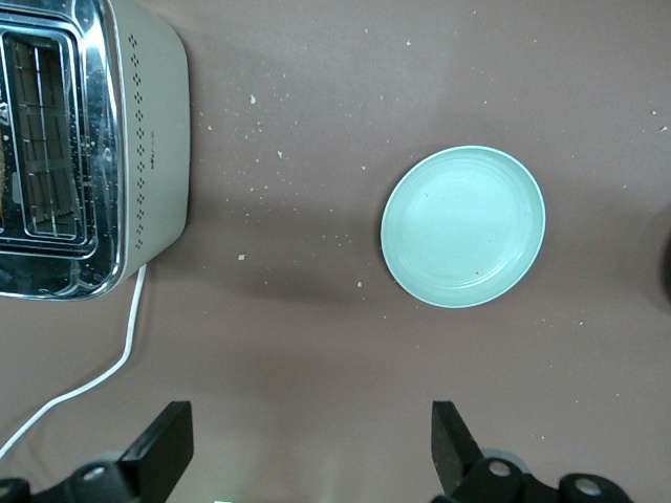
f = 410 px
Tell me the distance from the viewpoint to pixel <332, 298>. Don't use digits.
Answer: Twenty-one inches
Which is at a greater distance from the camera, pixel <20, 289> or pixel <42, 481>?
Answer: Pixel <42, 481>
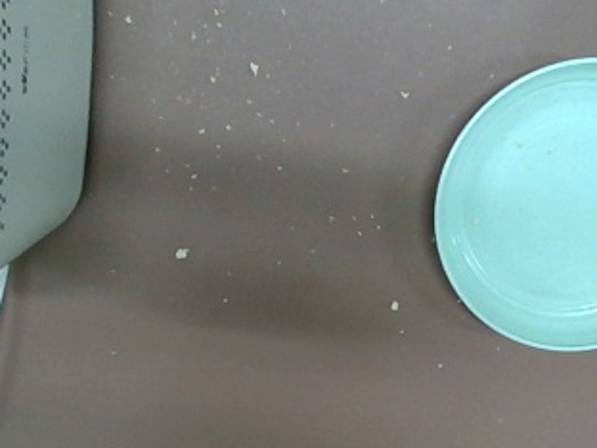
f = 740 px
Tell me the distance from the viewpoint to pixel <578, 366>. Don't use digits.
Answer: Twenty-one inches
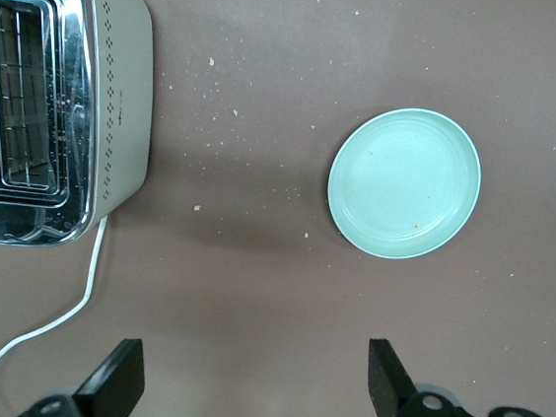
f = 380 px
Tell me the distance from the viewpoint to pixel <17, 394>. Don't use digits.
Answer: Twenty-three inches
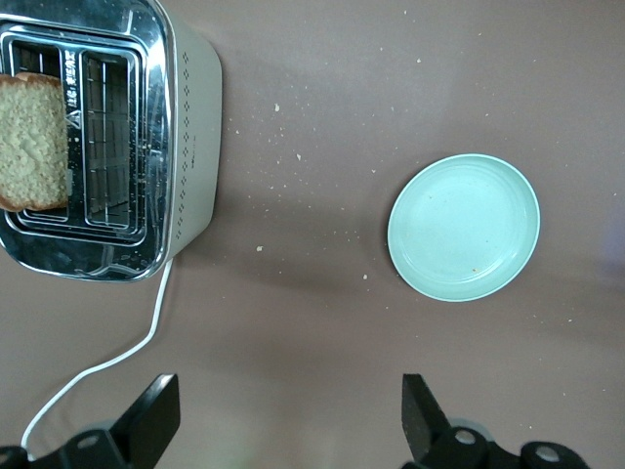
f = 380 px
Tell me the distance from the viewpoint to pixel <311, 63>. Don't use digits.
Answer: Eighteen inches
